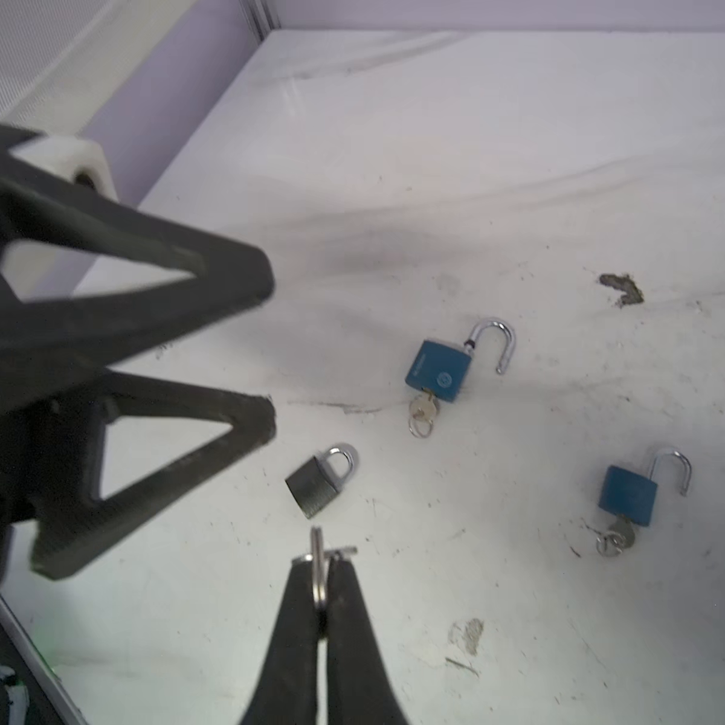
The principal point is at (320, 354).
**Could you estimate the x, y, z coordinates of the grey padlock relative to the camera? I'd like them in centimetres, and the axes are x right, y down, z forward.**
(-0.2, 9.0, 29.2)

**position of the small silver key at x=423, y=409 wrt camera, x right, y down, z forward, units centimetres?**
(7.7, 4.0, 29.6)

